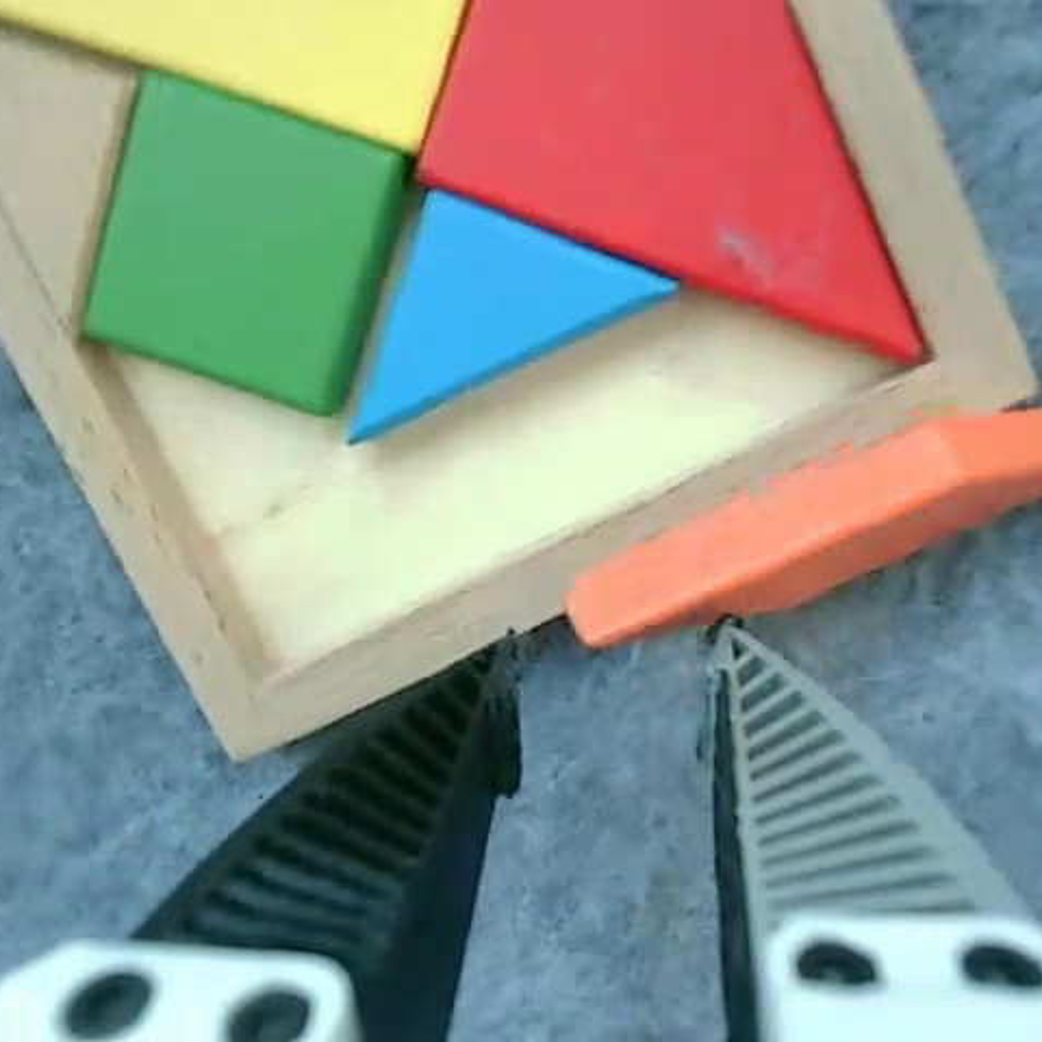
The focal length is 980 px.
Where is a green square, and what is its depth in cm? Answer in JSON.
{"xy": [239, 242], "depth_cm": 12.9}
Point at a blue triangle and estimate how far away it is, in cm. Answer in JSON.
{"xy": [478, 305], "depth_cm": 12.7}
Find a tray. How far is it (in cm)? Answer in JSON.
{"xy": [153, 569], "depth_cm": 14.0}
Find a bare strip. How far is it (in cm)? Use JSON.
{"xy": [469, 489], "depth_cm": 13.9}
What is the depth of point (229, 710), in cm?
14.3
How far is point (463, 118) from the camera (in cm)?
12.3
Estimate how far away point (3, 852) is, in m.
0.159
